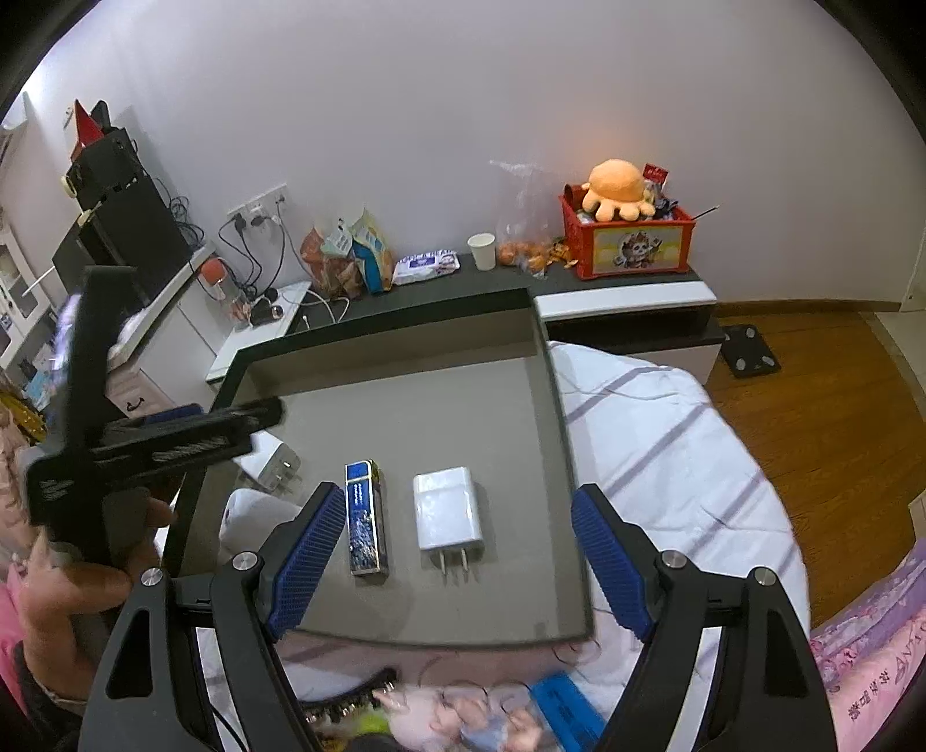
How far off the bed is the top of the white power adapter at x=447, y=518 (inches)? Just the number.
1.0

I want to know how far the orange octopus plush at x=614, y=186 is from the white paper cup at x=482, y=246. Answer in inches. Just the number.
15.3

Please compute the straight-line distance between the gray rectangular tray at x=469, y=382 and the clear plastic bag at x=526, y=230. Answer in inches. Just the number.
30.3

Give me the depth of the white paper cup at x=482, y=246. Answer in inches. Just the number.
35.5

